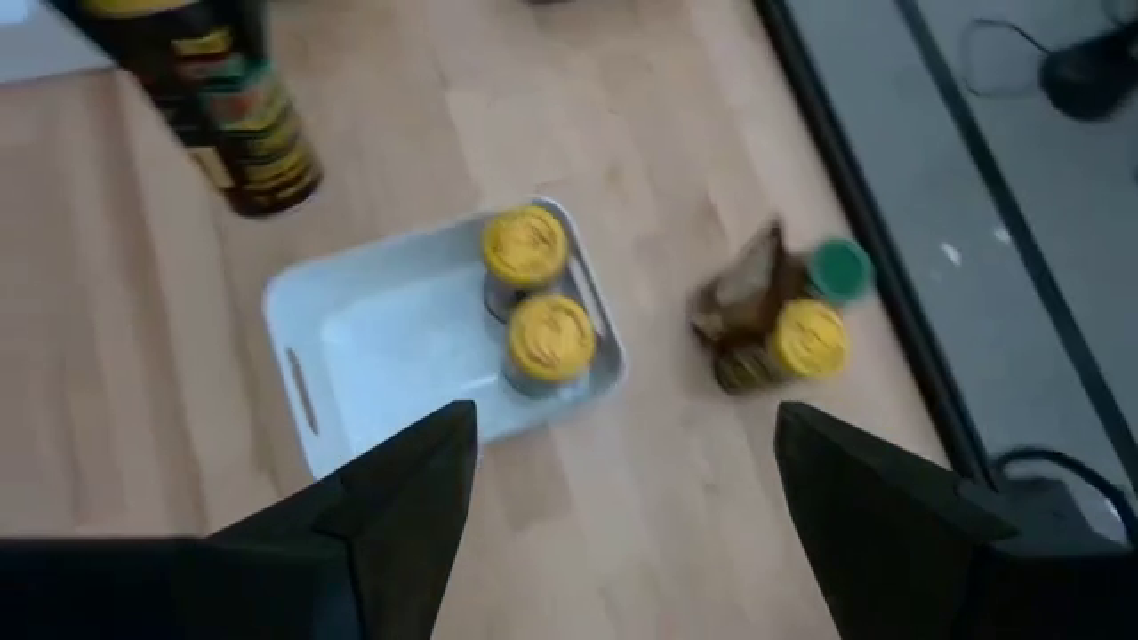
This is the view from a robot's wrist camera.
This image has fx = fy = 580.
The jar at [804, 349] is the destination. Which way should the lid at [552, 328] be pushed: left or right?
Right

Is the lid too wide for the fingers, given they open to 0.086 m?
Nope

